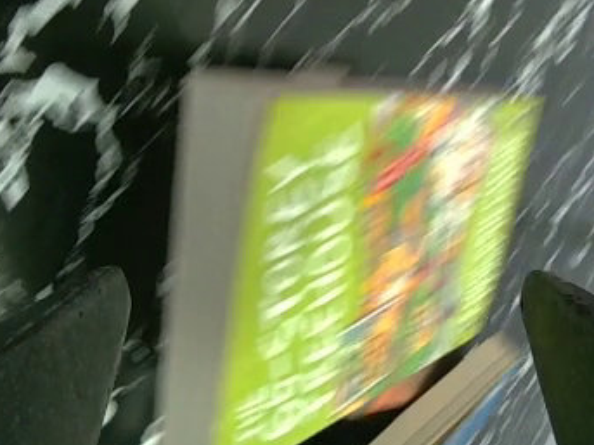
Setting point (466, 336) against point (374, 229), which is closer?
point (374, 229)

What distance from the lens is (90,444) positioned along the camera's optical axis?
0.421 feet

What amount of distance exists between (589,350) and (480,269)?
0.23 m

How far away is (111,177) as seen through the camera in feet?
0.76

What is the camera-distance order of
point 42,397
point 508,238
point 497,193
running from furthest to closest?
point 508,238 > point 497,193 > point 42,397

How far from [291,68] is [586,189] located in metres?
0.53

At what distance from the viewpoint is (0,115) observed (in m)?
0.20

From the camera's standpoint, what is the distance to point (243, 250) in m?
0.19

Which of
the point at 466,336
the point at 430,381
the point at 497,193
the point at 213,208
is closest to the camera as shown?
the point at 213,208

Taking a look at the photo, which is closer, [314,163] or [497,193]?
[314,163]

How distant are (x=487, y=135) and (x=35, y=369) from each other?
0.765ft

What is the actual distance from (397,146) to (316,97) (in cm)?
5.4

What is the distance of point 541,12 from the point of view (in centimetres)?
47.6

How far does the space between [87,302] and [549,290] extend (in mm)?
86

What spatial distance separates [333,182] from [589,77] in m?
0.49

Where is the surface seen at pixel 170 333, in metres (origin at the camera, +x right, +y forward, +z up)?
(-0.039, 0.214, -0.034)

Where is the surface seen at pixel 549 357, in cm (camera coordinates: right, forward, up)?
(4.9, 12.8, -2.6)

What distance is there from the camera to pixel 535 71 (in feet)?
1.64

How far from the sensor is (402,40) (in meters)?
0.34

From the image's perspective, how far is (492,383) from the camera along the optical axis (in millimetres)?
380

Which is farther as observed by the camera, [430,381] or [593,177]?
[593,177]

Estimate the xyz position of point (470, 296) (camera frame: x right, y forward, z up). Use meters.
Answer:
(0.087, 0.335, -0.037)

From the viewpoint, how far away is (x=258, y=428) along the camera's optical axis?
22.6 cm
